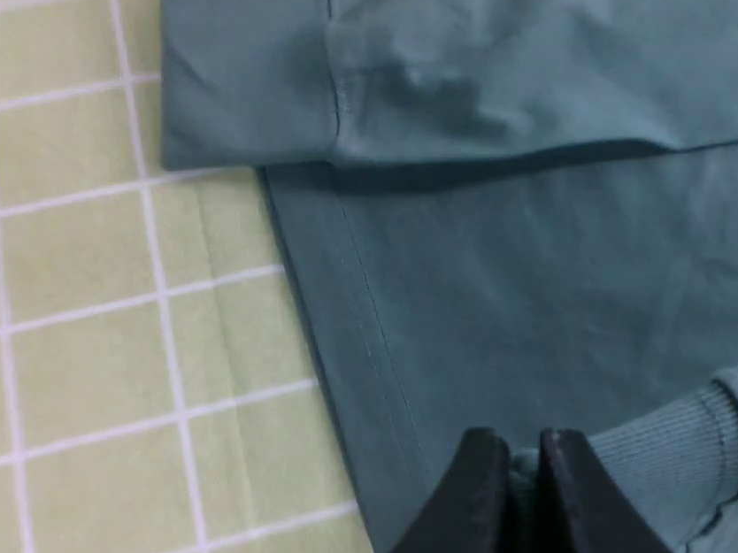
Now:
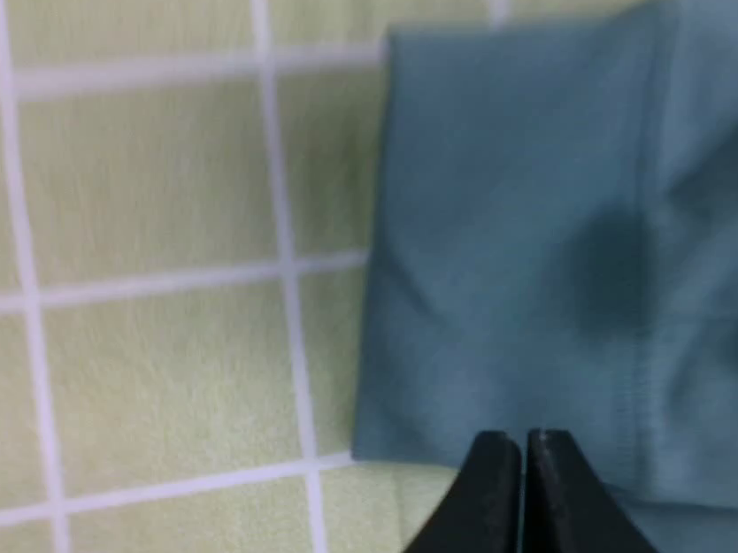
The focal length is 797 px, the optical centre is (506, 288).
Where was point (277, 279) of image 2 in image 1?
[119, 83]
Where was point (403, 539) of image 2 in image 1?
[202, 222]
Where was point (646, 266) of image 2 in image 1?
[326, 45]
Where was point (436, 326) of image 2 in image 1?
[207, 92]
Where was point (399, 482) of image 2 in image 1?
[198, 190]
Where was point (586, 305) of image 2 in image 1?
[294, 71]
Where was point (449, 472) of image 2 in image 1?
[228, 183]
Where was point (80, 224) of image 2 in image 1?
[8, 64]
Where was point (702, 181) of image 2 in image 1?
out of view
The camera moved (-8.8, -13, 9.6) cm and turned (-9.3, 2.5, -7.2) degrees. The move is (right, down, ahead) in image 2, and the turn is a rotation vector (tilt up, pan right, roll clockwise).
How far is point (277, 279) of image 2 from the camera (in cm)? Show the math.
Match in image 1: (119, 83)
Lens distortion: small
Corrected for the turn = (119, 83) rotated by (9.3, -2.5, 7.2) degrees = (89, -123)
Parallax in y = -123 − 279 = -402 px
Pixels from centre = -123 − 288 = -411 px
Depth = (focal length × move down − pixels from centre × move ahead) ÷ parallax = (797 × (-13) − (-411) × 9.6) ÷ (-402) = (-10361 − (-3945.6)) ÷ (-402) = -6415.4 ÷ (-402) = 16.0 cm
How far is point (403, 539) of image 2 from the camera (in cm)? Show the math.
Match in image 1: (202, 222)
Lens distortion: small
Corrected for the turn = (202, 222) rotated by (9.3, -2.5, 7.2) degrees = (171, 44)
Parallax in y = 44 − 539 = -495 px
Pixels from centre = 44 − 288 = -244 px
Depth = (focal length × move down − pixels from centre × move ahead) ÷ parallax = (797 × (-13) − (-244) × 9.6) ÷ (-495) = (-10361 − (-2342.4)) ÷ (-495) = -8018.6 ÷ (-495) = 16.2 cm
